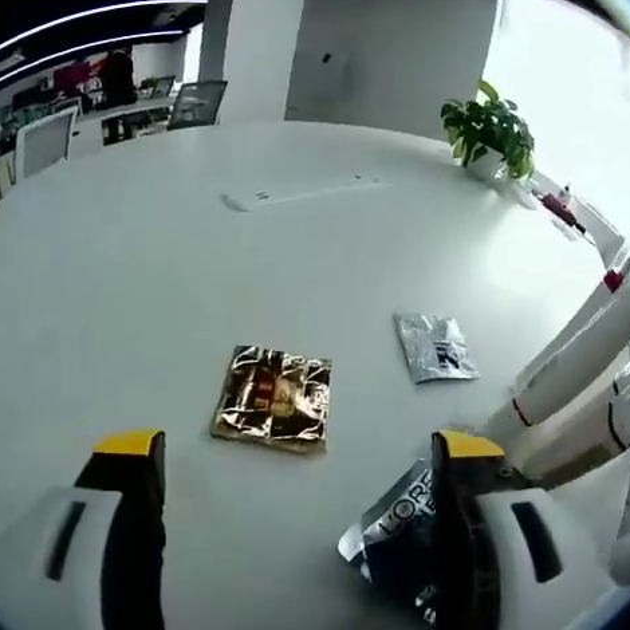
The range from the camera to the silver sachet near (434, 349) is 8 inches.
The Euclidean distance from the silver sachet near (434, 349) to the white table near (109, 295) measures 10 inches.
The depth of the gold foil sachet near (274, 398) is 6 inches.
